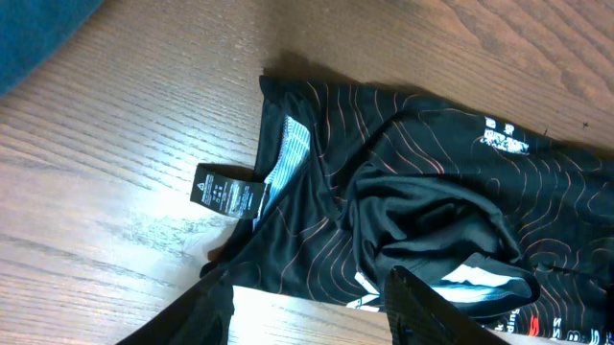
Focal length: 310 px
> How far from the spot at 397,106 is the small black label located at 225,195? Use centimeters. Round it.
Somewhere around 14 centimeters.
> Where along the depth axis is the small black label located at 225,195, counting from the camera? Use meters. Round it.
The depth is 0.22 meters.
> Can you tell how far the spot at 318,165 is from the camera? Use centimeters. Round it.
I'd say 22 centimeters.
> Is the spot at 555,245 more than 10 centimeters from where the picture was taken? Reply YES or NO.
YES
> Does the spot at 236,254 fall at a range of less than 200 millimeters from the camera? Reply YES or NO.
NO
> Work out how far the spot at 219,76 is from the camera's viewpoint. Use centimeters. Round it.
21 centimeters, roughly.
